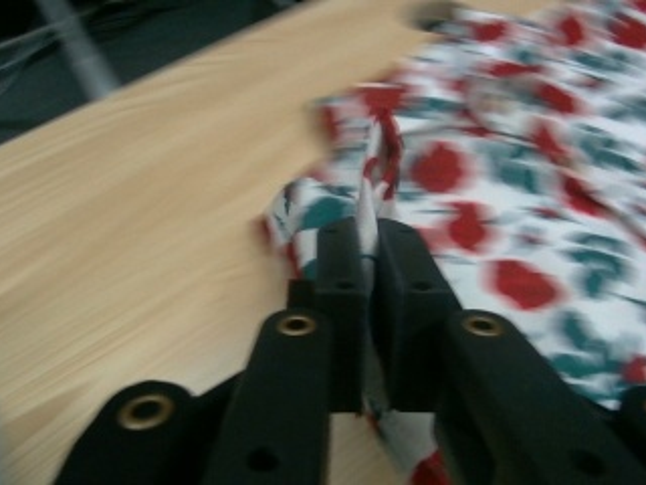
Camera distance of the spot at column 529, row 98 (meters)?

About 0.262 m from the camera.

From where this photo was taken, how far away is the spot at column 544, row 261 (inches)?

I'd estimate 8.0 in.

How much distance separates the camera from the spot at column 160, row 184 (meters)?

Its depth is about 0.254 m.

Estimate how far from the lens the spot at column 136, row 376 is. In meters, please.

Looks like 0.190 m.

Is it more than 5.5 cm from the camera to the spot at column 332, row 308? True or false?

True.

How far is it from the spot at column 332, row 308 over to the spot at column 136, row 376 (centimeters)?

It's about 14.9 cm.

